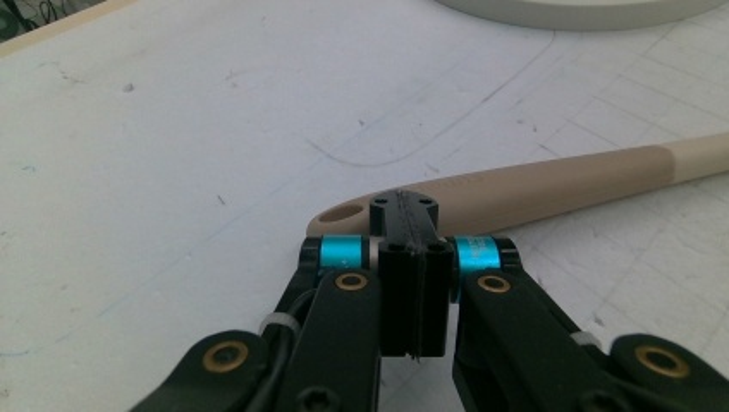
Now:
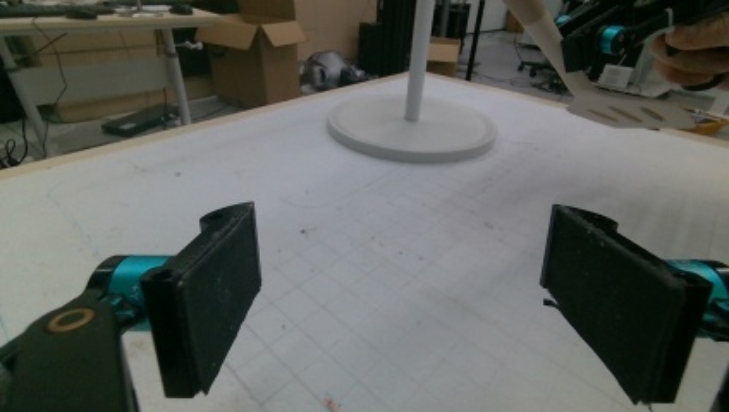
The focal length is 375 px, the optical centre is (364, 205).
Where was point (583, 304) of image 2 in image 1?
on the gripper
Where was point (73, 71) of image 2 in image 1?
out of view
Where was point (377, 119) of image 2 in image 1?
out of view
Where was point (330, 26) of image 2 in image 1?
out of view
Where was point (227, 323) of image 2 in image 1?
on the gripper
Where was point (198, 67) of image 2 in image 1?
out of view
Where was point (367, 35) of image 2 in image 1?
out of view
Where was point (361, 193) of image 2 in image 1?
[479, 120]
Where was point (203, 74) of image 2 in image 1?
out of view
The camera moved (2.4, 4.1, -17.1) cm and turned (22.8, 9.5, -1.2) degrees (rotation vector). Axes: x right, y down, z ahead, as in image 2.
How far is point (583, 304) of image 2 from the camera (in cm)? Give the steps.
Match in image 1: it moves with the camera, so can't triangulate
Depth by eye ≈ 8.4 cm
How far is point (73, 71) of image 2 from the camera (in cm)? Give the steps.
Match in image 1: out of view, so can't triangulate
Depth by eye ≈ 157.8 cm
